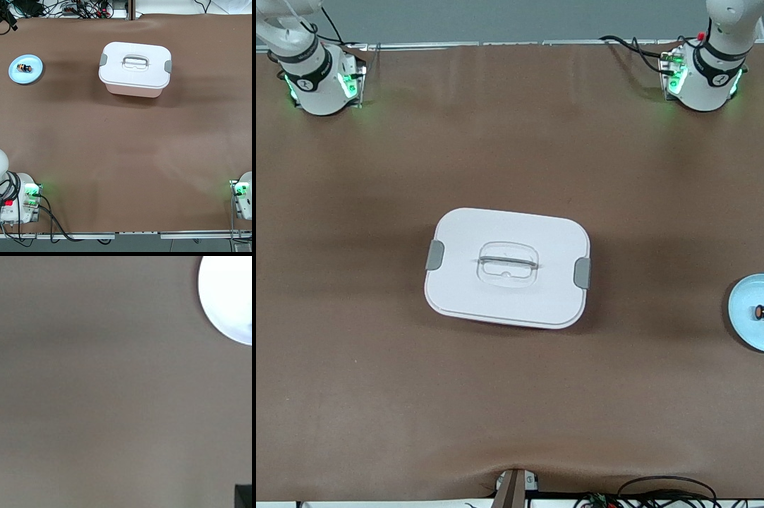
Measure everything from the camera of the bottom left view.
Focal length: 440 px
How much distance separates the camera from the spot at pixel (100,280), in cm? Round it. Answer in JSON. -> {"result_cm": 57}
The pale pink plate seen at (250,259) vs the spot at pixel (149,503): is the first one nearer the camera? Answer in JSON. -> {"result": true}
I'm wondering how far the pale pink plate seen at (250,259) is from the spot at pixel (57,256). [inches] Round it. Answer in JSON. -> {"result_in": 10}
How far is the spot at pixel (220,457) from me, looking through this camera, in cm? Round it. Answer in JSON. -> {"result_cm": 69}
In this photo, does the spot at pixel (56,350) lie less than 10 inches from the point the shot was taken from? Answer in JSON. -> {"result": false}
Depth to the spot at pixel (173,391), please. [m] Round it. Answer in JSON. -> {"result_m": 0.64}
